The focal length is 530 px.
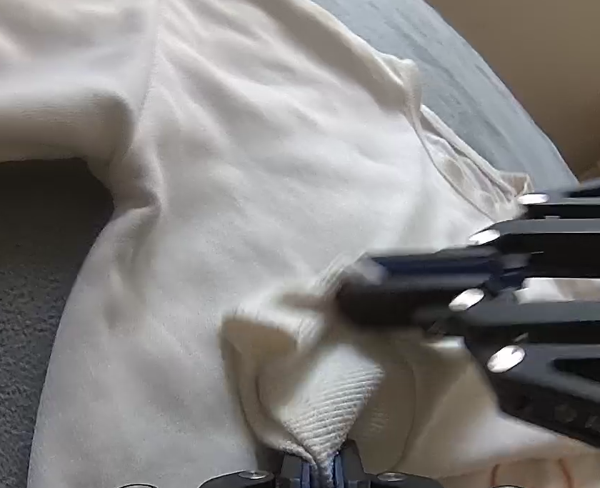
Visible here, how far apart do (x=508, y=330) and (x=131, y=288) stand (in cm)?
10.5

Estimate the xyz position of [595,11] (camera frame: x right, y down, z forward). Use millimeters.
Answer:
(786, -672, 1211)

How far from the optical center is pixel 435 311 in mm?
166

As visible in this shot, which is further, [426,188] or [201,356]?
[426,188]

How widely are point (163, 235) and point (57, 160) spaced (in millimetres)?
39

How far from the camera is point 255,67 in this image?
23.7 cm

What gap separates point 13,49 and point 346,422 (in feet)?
0.517

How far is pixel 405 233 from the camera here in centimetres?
24.6

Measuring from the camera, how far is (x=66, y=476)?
3.96 inches

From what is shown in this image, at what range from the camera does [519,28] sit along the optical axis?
128.2 centimetres

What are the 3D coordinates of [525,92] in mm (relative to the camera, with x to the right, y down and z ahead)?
(639, -457, 1414)

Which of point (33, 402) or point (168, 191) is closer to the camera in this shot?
point (33, 402)

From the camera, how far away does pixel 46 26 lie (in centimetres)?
16.6

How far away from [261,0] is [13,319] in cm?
22.0

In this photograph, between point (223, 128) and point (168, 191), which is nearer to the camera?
point (168, 191)

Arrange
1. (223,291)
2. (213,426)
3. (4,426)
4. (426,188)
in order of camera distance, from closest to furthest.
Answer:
1. (4,426)
2. (213,426)
3. (223,291)
4. (426,188)

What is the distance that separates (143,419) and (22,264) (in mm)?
50

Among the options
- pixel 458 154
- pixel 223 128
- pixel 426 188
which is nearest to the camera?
pixel 223 128

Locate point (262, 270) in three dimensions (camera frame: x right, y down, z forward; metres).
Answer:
(-0.012, 0.008, 0.173)

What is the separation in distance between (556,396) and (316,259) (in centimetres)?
10.3

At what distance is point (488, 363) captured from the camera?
0.143 metres

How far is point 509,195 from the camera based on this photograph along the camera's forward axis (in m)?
0.446

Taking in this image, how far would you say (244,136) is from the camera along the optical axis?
0.675ft
